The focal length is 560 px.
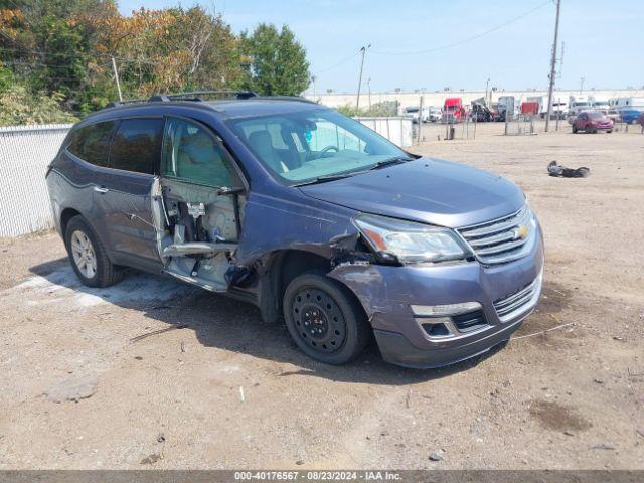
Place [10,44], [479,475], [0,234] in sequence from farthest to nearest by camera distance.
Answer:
1. [10,44]
2. [0,234]
3. [479,475]

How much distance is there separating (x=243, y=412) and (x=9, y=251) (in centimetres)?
625

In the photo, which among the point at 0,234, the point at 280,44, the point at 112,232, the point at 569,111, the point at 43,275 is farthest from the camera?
the point at 569,111

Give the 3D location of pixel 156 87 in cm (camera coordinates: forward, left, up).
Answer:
(1914, 566, 528)

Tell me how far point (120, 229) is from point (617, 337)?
4.53 meters

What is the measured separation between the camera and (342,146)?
195 inches

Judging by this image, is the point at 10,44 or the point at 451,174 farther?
the point at 10,44

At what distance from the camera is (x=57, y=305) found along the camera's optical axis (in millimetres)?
5844

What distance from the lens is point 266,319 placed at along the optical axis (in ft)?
14.5

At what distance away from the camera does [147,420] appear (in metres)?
3.61

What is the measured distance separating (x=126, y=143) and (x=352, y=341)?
316cm

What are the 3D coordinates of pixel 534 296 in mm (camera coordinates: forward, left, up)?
(4066, -1547, -399)

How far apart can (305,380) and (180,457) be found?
105cm

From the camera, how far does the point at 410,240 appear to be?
11.6 ft

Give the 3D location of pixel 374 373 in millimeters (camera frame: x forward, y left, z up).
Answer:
(3986, -376, -943)

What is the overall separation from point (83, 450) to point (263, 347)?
1578 mm

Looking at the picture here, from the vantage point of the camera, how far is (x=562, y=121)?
59469 mm

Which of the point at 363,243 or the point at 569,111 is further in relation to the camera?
the point at 569,111

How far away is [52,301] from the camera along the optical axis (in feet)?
19.6

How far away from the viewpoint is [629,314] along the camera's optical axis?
4793 millimetres

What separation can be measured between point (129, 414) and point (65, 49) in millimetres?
17687

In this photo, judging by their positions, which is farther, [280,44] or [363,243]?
[280,44]

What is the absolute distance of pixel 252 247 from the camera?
4.18 metres
